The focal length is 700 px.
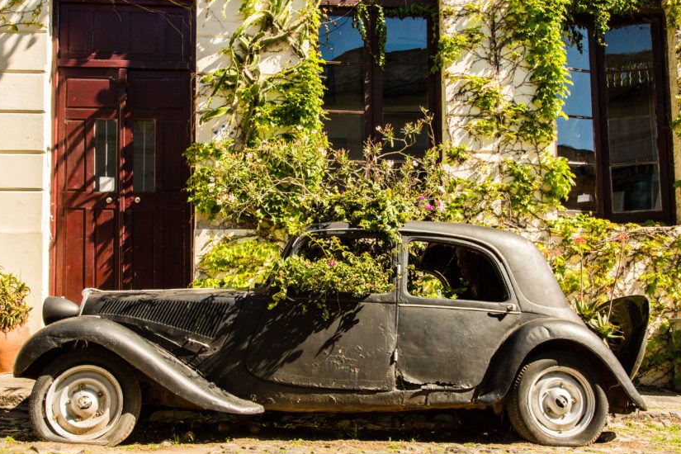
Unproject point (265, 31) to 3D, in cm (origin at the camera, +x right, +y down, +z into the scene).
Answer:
(-83, -215, 765)

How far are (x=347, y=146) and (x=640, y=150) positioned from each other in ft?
11.4

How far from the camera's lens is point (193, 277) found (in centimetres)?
750

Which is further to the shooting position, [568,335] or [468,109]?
[468,109]

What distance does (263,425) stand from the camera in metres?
4.99

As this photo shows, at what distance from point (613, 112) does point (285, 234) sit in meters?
4.18

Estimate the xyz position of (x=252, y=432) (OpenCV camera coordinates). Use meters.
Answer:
(-0.63, 1.47, 5.01)

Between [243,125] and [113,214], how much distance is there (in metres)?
1.74

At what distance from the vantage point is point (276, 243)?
7.48 m

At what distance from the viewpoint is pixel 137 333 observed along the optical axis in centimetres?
490

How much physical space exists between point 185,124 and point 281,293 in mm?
3783

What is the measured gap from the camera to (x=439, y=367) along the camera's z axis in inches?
186

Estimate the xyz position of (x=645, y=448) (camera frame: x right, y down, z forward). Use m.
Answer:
(2.10, 1.52, 4.83)

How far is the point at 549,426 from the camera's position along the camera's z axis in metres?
4.77

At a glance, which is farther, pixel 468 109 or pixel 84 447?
pixel 468 109

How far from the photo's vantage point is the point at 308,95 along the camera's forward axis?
24.8 ft

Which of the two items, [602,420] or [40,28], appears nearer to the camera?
[602,420]

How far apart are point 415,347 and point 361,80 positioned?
14.3 feet

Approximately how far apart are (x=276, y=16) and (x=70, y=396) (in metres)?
4.70

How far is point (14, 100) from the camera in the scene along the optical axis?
7.39 m

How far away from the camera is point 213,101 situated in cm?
762
